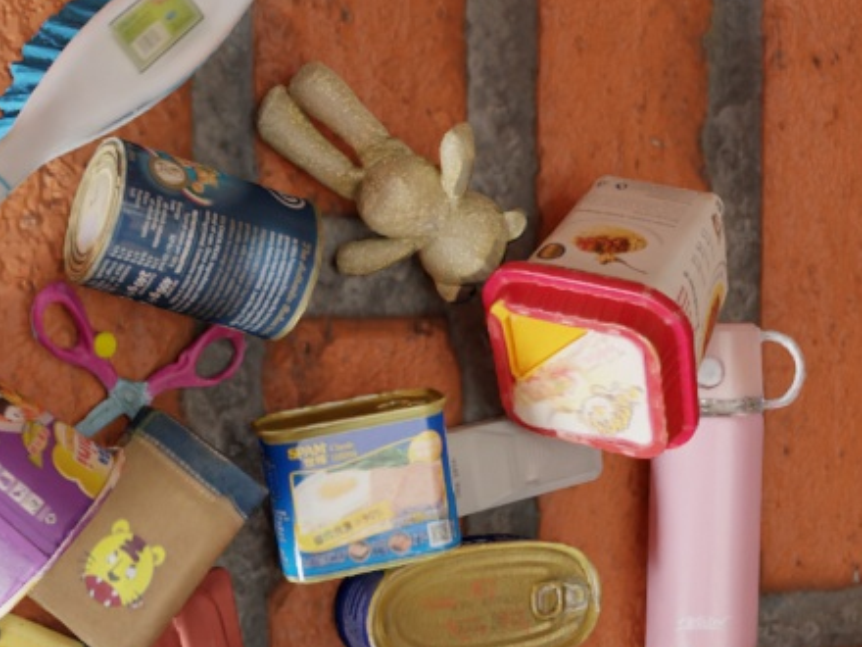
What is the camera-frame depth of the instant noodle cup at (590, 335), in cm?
97.7
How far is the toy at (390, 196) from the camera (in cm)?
95.2
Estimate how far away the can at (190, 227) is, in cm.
89.2
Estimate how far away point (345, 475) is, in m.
0.919
